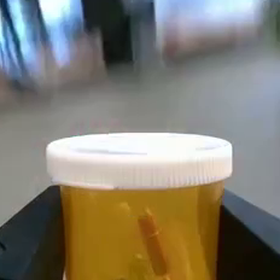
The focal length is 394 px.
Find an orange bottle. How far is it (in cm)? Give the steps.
Pixel: (141, 244)
Edge pixels: (65, 246), (216, 246)
Apparent size = 216 - 65 = 151 px
Real size ~ 3.4 cm
Depth = focal length * real size / apparent size = 394 * 3.4 / 151 = 8.9 cm
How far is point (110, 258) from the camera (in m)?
0.08
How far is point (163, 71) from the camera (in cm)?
67.8
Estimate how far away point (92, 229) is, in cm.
8.5
